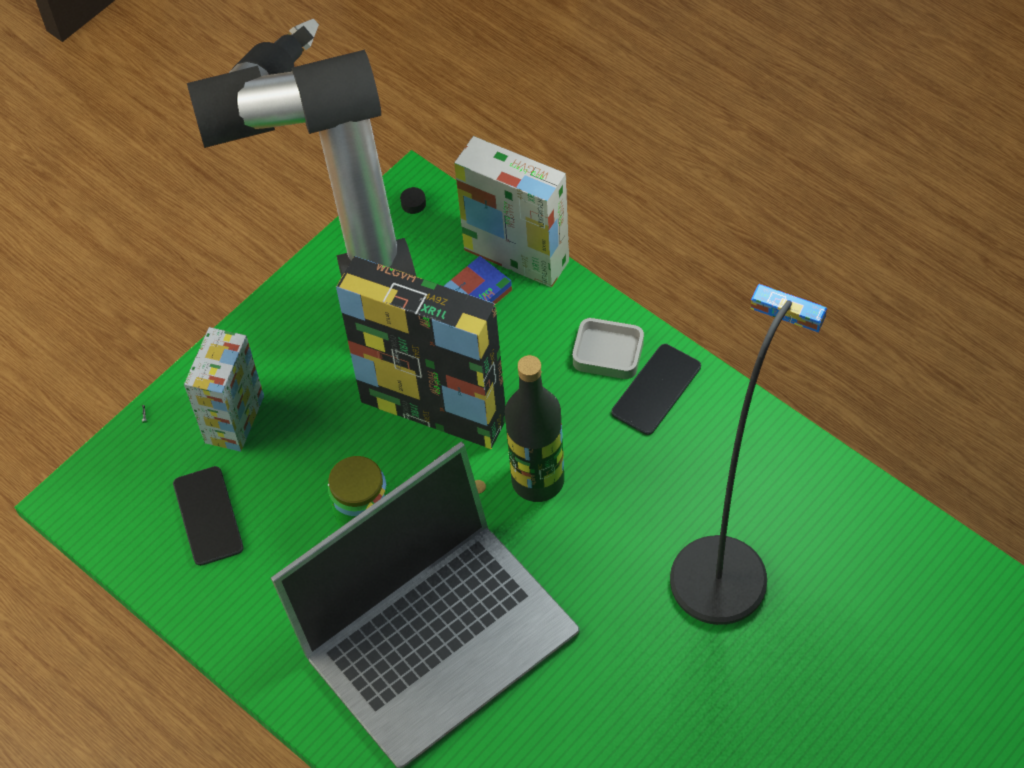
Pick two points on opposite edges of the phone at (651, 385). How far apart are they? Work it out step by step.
Real size ≈ 6.9 cm
Edge pixels: (638, 375), (674, 402)
Size in the image = √((674 − 638)² + (402 − 375)²) = 45 px
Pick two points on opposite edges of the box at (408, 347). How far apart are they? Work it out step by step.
Real size ≈ 23.1 cm
Edge pixels: (344, 325), (502, 379)
Size in the image = √((502 − 344)² + (379 − 325)²) = 167 px
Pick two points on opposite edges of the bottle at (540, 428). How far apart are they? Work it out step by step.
Real size ≈ 7.4 cm
Edge pixels: (506, 430), (561, 427)
Size in the image = √((561 − 506)² + (430 − 427)²) = 55 px
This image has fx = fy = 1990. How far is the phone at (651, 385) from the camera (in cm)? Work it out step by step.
Depth = focal length × real size ÷ size in the image = 1990 × 6.9 ÷ 45 = 305.1 cm
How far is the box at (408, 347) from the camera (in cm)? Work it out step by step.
Depth = focal length × real size ÷ size in the image = 1990 × 23.1 ÷ 167 = 275.3 cm
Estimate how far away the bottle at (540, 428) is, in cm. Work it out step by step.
Depth = focal length × real size ÷ size in the image = 1990 × 7.4 ÷ 55 = 267.7 cm
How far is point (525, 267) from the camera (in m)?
3.005
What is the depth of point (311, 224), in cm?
413.0
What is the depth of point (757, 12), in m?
4.379
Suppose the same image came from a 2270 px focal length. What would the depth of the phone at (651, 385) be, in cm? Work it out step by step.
Depth = focal length × real size ÷ size in the image = 2270 × 6.9 ÷ 45 = 348.1 cm
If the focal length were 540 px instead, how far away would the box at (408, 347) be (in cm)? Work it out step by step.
Depth = focal length × real size ÷ size in the image = 540 × 23.1 ÷ 167 = 74.7 cm
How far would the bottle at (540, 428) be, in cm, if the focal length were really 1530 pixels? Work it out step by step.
Depth = focal length × real size ÷ size in the image = 1530 × 7.4 ÷ 55 = 205.9 cm
